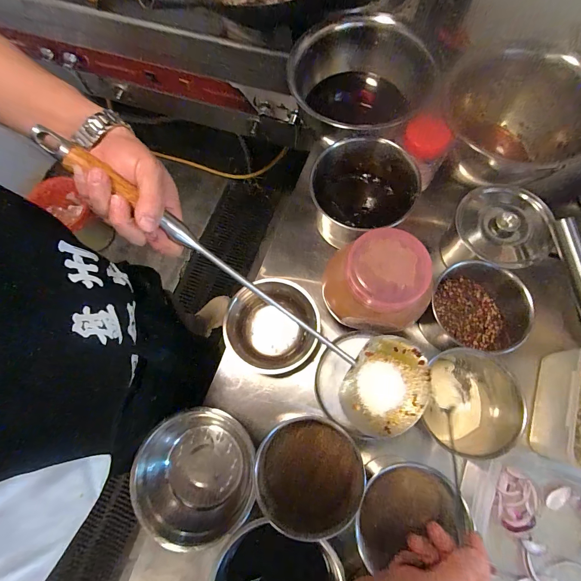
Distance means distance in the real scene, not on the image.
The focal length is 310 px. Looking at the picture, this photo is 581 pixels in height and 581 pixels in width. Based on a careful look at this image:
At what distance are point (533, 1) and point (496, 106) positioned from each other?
12.85 inches

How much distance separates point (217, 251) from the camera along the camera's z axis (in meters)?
1.315

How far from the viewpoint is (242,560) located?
1.768ft

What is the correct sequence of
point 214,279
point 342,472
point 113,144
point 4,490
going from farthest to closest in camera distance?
point 214,279, point 342,472, point 113,144, point 4,490

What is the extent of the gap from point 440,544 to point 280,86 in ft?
2.866

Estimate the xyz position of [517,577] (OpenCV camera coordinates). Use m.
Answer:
(0.321, 0.405, 0.439)

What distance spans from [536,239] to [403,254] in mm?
225

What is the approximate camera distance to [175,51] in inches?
29.82

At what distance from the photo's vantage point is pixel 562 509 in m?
0.461

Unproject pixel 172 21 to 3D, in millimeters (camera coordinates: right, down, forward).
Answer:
(-261, -593, 687)

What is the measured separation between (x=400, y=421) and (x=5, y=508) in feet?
1.255

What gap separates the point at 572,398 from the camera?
44.1 centimetres

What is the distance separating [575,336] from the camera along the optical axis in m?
0.556

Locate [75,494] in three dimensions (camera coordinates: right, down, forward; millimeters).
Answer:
(-161, 154, 234)

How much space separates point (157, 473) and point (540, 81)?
861 mm

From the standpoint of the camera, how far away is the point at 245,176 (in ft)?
4.241

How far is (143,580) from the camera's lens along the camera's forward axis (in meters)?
0.459

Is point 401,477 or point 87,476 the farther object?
point 401,477

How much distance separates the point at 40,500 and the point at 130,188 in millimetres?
240

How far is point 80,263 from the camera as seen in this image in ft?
0.954

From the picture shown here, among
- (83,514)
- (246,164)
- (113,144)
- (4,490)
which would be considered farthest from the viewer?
(246,164)

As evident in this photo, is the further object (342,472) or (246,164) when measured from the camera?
(246,164)

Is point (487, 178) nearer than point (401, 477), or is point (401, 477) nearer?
point (401, 477)
